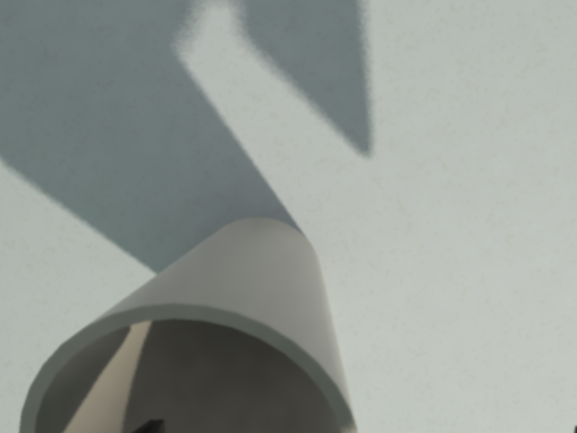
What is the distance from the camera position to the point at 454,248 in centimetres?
18.4

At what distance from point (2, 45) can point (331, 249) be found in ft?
0.441

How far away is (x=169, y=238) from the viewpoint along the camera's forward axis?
0.633ft

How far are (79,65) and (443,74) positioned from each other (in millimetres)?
125

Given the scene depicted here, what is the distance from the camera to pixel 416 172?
7.02 inches

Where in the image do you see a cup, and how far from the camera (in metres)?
(205, 365), 0.171 metres

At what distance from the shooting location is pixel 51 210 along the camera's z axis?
0.194 metres

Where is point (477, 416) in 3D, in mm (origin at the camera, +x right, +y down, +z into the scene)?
(75, 79, 201)

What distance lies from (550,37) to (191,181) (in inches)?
5.19

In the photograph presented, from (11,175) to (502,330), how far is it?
0.190 meters

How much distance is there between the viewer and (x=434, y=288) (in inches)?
7.44

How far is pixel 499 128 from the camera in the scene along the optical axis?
172 mm

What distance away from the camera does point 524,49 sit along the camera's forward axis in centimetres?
16.4

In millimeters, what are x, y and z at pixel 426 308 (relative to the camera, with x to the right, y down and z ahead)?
(52, 35, 191)

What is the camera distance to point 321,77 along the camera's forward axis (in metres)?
0.173
